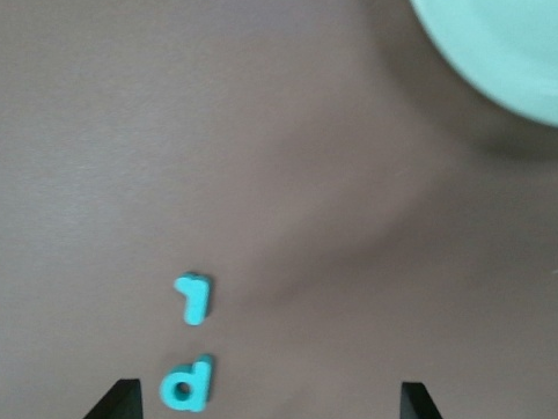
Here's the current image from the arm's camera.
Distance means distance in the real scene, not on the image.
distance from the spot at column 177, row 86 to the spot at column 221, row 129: 29 mm
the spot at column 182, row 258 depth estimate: 240 mm
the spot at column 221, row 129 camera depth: 227 mm
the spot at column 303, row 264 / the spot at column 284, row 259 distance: 11 mm
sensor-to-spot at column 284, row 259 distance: 238 mm
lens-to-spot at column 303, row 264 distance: 239 mm
